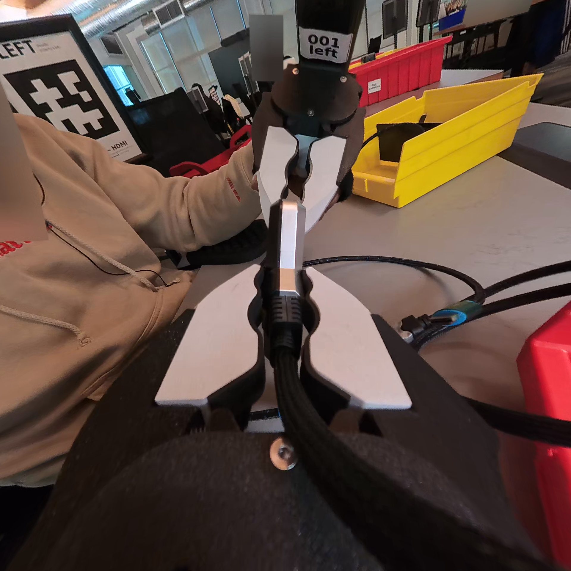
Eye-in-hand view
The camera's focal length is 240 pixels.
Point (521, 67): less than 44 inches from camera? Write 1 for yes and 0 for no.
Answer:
0
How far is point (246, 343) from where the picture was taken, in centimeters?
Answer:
8.0
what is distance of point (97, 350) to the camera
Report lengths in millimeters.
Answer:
276
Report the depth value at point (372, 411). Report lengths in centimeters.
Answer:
6.2
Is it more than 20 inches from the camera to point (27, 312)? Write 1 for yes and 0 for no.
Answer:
0
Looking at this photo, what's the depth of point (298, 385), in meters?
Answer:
0.074
